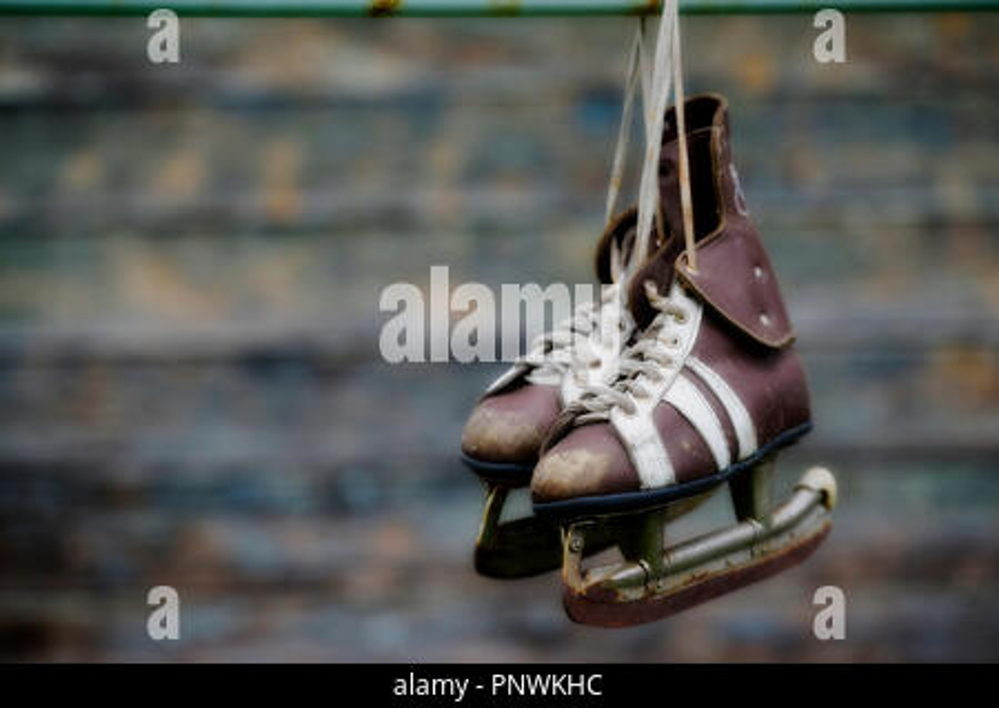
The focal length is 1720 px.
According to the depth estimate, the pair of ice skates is 83.3 cm from the camera.
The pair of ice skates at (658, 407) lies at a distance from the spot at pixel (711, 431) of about 2.9 cm.
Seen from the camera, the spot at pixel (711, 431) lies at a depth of 83.7 cm.
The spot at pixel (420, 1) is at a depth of 87.9 cm.
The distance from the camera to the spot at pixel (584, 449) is 80.6 cm.
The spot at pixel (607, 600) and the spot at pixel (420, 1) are 31.7 cm apart.
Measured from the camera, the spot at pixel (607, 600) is 81.5 cm away.
